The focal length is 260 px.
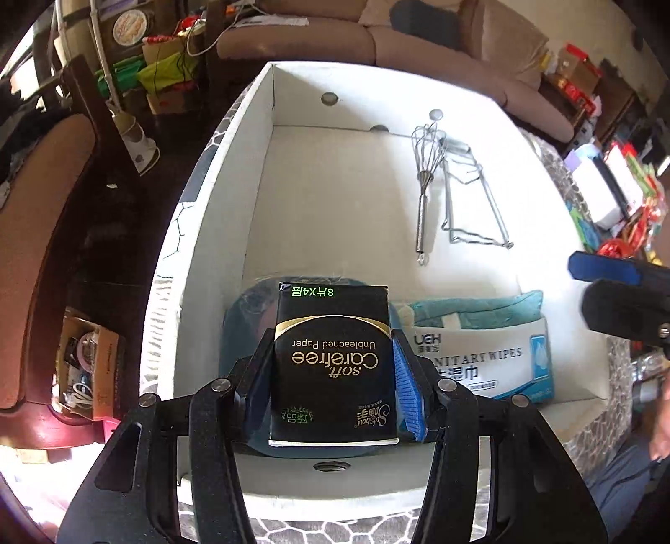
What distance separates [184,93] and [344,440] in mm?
1320

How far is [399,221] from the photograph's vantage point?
0.263 meters

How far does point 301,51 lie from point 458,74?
0.625m

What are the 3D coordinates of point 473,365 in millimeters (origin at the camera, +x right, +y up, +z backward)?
(108, -74, -168)

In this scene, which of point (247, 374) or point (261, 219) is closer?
point (247, 374)

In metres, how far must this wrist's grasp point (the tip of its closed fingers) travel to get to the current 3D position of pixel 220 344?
0.079

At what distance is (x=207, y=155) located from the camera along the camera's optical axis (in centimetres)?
28.0

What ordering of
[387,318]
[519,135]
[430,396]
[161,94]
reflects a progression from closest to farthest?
[430,396] < [387,318] < [519,135] < [161,94]

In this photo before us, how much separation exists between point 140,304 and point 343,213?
0.638 m

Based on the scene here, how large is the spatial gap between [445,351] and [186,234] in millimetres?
191

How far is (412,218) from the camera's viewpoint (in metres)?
0.267

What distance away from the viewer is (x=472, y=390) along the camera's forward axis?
161 millimetres

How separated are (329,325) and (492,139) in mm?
340

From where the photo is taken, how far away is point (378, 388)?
9.3 centimetres

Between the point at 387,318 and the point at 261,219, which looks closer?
the point at 387,318

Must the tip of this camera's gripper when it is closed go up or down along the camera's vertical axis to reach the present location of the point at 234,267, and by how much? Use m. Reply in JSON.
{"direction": "up", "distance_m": 0.037}

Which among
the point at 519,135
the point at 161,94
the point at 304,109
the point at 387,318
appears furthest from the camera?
the point at 161,94

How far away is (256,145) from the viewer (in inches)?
8.92

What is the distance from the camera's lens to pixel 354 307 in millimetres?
110

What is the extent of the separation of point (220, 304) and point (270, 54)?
96.4 cm

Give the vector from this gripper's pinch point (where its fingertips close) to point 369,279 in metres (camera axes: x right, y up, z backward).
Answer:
(0.033, 0.026, -0.101)

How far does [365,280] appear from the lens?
230 millimetres

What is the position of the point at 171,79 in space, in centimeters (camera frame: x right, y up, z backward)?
(-70.4, 82.8, -72.5)

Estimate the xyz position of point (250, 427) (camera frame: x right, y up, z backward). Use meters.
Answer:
(-0.025, -0.049, -0.066)

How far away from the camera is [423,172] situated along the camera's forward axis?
0.277 metres

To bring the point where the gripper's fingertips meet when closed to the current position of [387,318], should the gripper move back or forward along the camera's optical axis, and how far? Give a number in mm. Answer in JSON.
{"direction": "back", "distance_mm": 21}
